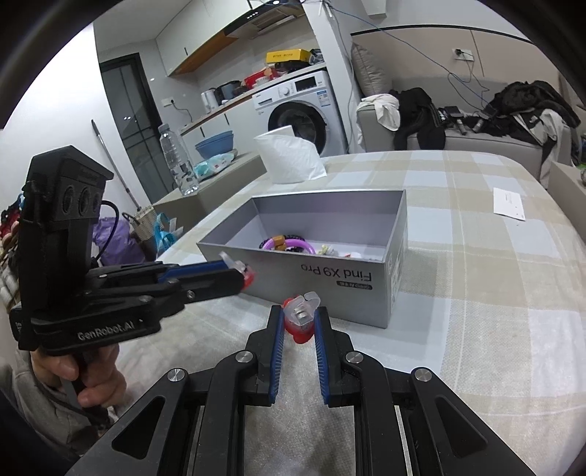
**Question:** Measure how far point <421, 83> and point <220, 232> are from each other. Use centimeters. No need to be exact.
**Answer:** 177cm.

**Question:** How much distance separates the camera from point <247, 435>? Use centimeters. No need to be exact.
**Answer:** 11cm.

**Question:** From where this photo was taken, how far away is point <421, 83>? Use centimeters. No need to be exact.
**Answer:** 110cm.

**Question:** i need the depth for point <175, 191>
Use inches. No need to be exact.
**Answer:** 28in.

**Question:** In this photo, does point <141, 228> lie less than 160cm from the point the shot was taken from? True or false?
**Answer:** True.

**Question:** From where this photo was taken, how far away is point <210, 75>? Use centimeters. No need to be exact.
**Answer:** 187cm.

